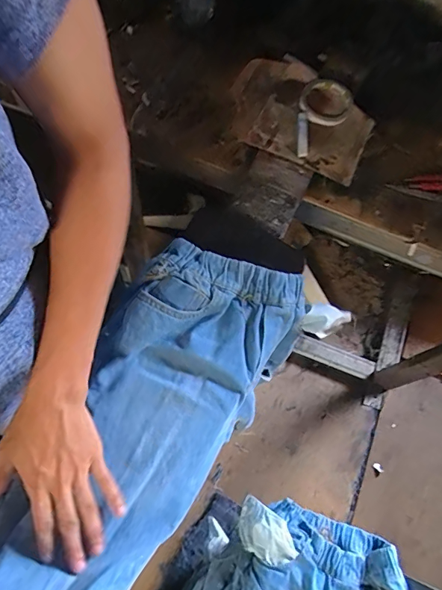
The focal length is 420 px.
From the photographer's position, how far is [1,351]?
39.5cm

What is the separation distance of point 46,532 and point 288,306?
15.18 inches

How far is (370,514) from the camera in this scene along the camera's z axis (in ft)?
4.347

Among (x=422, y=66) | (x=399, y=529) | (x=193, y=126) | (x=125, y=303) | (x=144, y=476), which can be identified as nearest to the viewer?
(x=144, y=476)

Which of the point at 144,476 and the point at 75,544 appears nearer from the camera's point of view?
the point at 75,544

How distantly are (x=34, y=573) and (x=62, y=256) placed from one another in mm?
333

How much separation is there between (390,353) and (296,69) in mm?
1007

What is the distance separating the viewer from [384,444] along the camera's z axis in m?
1.366

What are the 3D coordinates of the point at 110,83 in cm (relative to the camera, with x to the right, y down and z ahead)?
(-8.9, -17.1, 33.6)

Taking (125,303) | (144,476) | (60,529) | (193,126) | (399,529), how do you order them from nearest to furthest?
(60,529)
(144,476)
(125,303)
(193,126)
(399,529)

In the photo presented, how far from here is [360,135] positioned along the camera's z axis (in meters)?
0.655

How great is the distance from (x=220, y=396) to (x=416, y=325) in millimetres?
1087

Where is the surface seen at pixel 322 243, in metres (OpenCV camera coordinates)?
(0.370, -0.187, 1.524)

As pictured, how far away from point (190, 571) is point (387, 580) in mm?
656

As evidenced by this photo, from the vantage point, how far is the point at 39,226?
1.206 feet

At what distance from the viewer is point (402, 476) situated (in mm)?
1353

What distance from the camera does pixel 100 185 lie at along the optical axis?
374 mm

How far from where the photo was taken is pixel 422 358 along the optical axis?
3.621 feet

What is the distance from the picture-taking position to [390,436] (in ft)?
4.502

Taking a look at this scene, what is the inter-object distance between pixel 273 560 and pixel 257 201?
0.666 meters

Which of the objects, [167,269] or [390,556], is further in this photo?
[390,556]

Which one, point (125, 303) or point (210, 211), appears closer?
point (125, 303)

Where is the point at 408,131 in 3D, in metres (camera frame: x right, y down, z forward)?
(0.333, -0.292, 0.742)
